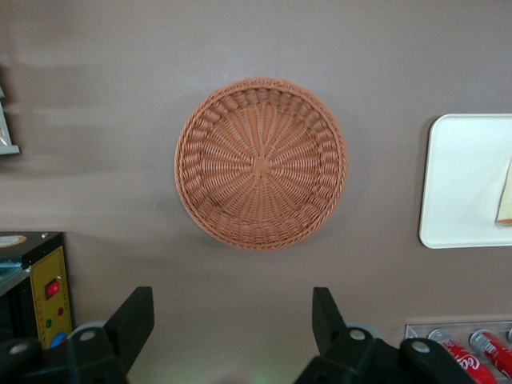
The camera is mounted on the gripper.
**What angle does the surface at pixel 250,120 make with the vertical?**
86 degrees

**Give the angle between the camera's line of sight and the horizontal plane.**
79 degrees

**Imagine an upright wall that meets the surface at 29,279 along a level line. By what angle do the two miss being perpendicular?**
90 degrees

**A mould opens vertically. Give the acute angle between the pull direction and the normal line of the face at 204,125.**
52 degrees

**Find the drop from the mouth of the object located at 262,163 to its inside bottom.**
0.045 metres

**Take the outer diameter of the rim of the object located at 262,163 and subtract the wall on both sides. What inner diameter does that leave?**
0.277 metres

